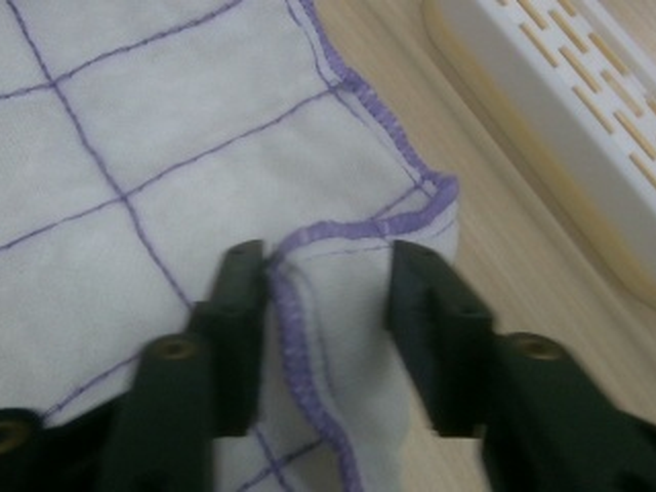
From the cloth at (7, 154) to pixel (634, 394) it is 0.206 m.
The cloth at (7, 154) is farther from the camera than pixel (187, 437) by 0.070 m.
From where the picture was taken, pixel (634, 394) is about 0.151 m away.
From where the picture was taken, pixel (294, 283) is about 0.091 m away.
